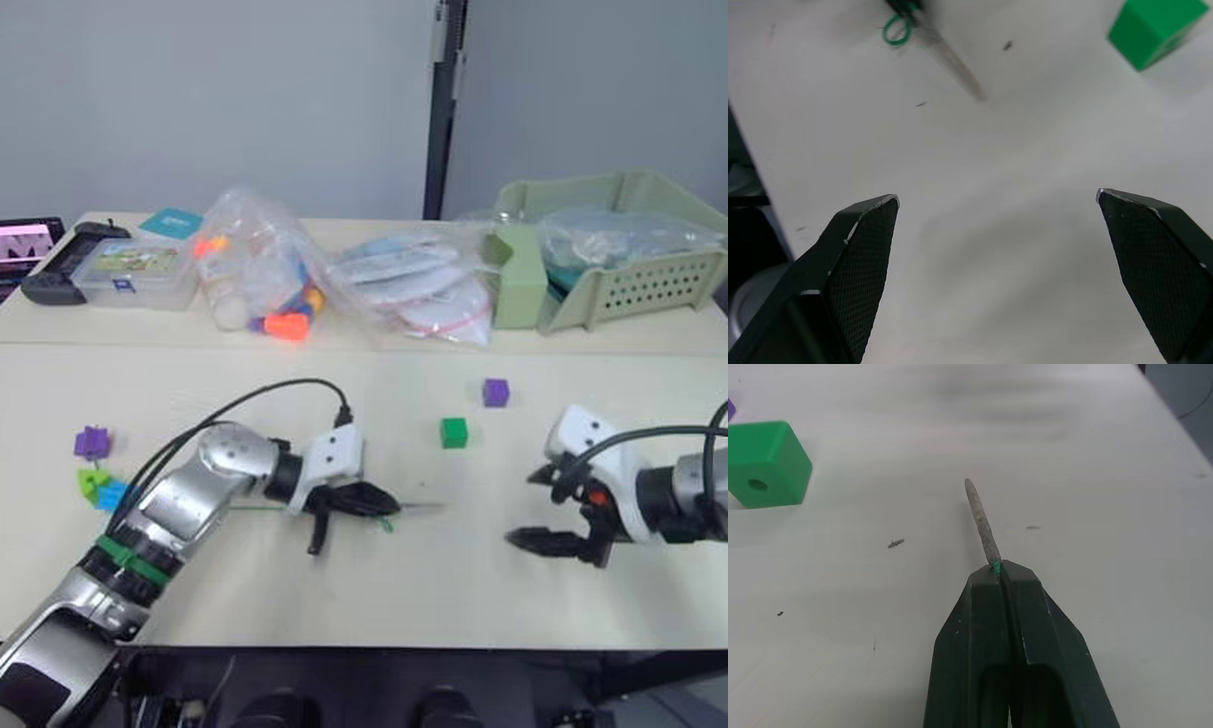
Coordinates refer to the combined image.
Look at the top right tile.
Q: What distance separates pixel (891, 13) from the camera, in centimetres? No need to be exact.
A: roughly 19 cm
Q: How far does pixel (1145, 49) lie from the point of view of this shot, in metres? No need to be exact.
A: roughly 0.15 m
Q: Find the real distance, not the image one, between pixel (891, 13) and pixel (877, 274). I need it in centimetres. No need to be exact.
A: roughly 17 cm
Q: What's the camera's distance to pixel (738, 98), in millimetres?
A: roughly 188 mm
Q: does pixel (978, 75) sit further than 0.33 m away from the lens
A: no
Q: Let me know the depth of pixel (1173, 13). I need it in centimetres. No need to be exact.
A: roughly 14 cm
